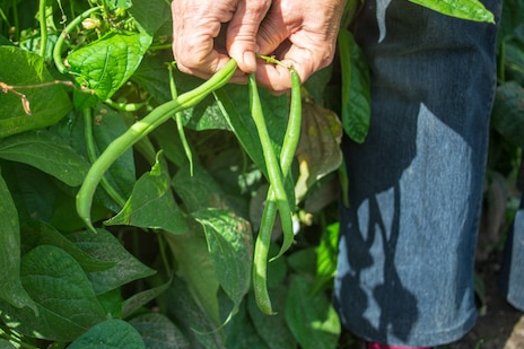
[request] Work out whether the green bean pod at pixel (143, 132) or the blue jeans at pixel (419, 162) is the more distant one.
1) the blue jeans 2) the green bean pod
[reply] 1) the blue jeans
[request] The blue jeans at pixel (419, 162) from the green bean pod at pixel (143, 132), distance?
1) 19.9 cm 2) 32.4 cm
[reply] 2) 32.4 cm
